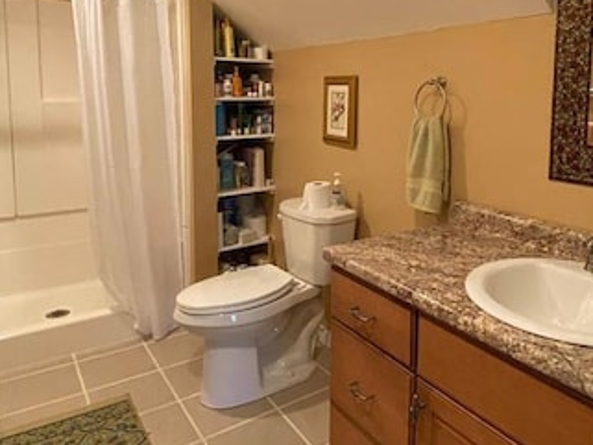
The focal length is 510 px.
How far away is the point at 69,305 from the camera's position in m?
3.13

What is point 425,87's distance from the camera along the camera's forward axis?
6.09 feet

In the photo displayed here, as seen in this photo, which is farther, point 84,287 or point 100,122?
point 84,287

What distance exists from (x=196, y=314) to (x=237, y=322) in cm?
16

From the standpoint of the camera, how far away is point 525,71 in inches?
57.7

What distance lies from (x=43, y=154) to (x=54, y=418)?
5.06 ft

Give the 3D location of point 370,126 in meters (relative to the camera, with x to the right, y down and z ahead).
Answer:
(0.33, -0.42, 2.19)

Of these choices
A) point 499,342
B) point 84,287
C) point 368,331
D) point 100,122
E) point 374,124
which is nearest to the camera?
point 499,342

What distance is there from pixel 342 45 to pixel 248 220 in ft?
4.12

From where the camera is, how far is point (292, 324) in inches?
96.9

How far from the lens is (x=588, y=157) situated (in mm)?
1341

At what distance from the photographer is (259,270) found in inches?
96.9

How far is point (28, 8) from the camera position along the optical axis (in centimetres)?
298

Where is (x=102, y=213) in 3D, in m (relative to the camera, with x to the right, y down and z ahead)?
(-0.93, -0.07, 2.77)

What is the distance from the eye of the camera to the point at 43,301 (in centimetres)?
321

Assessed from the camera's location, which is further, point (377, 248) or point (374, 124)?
point (374, 124)

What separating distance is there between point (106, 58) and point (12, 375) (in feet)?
4.95

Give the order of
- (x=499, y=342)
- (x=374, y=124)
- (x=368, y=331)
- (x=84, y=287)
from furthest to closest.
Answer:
(x=84, y=287) > (x=374, y=124) > (x=368, y=331) > (x=499, y=342)

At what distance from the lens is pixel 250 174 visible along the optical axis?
3.05 meters

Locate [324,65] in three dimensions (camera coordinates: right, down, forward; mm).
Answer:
(141, -765, 2425)

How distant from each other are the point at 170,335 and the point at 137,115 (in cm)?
117

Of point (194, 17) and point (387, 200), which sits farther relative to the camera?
point (194, 17)

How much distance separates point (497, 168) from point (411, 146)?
0.36 m
